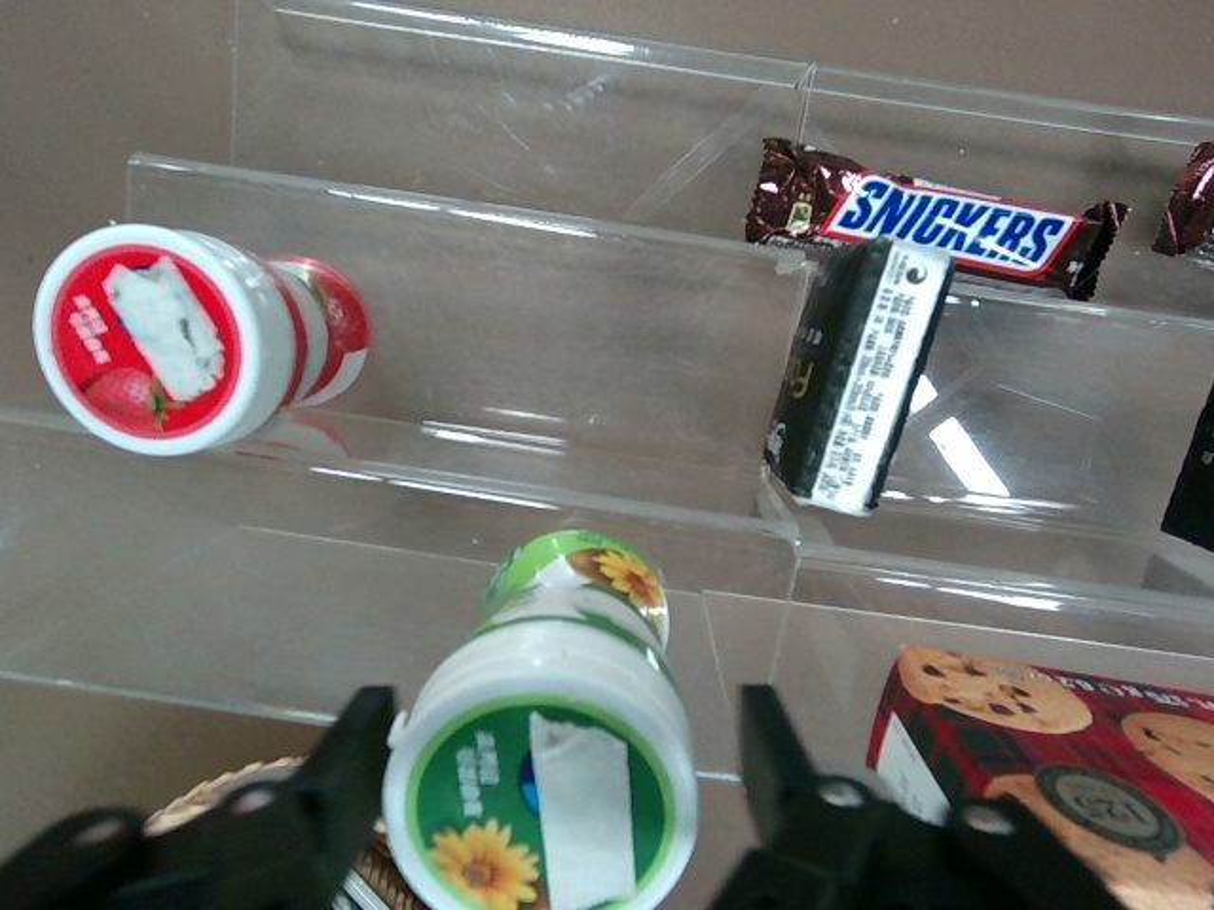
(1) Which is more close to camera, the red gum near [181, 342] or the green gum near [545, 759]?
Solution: green gum
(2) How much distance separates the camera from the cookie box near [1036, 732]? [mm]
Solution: 166
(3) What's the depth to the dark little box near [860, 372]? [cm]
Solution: 19.8
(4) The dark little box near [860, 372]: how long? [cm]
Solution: 7.4
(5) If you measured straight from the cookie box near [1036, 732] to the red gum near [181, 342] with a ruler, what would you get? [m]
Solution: 0.219
